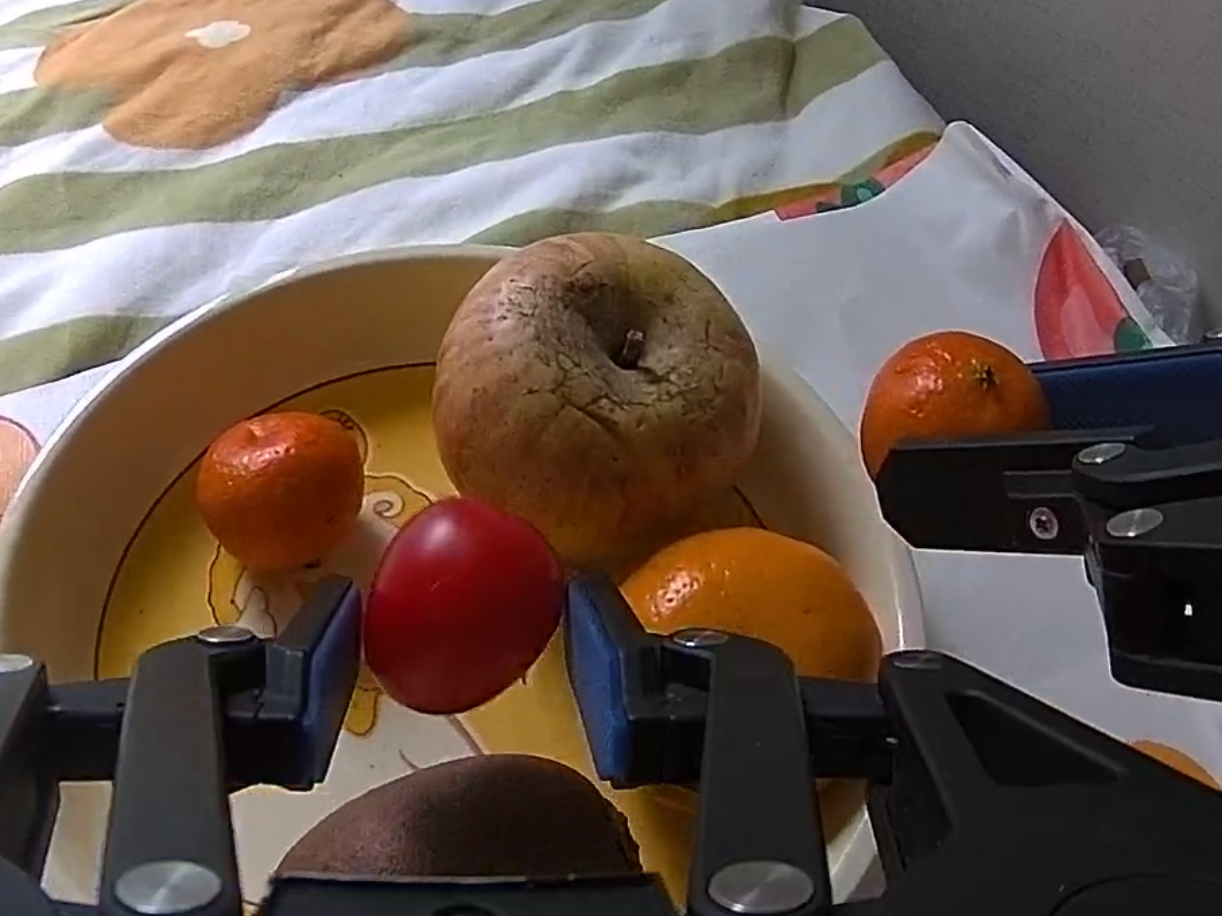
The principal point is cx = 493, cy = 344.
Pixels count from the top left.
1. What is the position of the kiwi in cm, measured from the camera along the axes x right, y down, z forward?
(0.0, 7.4, 15.9)
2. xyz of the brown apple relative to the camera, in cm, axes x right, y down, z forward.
(2.5, 0.3, 19.1)
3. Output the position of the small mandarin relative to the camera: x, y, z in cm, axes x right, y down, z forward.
(-4.0, 2.5, 21.2)
